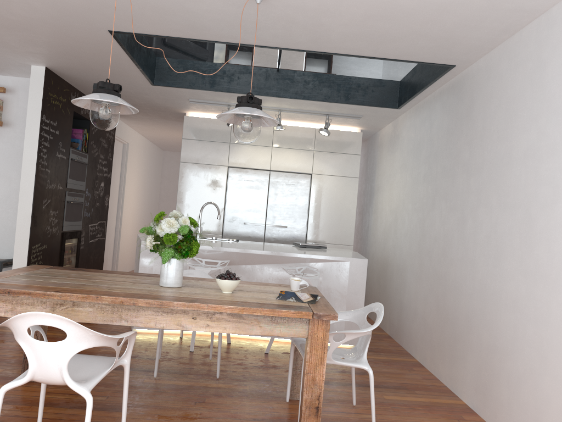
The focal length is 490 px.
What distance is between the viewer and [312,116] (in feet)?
20.2

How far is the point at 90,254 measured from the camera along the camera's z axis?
6705 millimetres

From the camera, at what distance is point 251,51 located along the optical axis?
189 inches

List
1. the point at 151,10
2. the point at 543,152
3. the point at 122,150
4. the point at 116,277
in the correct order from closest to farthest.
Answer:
the point at 543,152, the point at 116,277, the point at 151,10, the point at 122,150

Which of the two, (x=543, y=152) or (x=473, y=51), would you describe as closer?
(x=543, y=152)

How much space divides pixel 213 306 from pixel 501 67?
252 cm

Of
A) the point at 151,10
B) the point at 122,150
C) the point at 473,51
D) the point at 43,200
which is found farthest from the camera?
the point at 122,150

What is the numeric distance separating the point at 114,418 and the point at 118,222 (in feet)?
19.0

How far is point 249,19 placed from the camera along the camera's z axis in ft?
10.8

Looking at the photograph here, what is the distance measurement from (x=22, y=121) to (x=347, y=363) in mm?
4563

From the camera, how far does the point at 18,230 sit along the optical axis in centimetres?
486

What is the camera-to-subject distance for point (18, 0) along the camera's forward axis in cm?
331

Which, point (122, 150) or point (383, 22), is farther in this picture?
point (122, 150)

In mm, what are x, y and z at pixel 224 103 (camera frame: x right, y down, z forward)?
(-668, -1274, 5781)

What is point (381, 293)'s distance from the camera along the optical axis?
5871 millimetres

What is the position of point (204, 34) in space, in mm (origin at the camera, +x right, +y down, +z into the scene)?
(-568, -1319, 3639)

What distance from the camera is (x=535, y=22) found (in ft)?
9.62

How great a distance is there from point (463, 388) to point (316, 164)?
3.69 meters

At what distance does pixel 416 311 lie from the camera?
4580mm

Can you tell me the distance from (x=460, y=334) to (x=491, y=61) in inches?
78.1

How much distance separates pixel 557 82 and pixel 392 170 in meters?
3.23

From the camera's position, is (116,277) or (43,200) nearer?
(116,277)

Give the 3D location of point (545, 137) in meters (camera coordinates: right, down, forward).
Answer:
(1.48, -0.41, 2.72)
